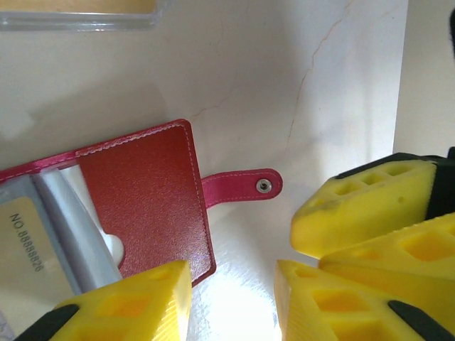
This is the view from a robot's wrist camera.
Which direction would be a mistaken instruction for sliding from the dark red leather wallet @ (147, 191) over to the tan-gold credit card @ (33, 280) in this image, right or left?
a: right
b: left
a: right
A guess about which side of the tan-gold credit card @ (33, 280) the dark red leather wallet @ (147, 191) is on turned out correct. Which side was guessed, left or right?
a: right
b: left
a: right
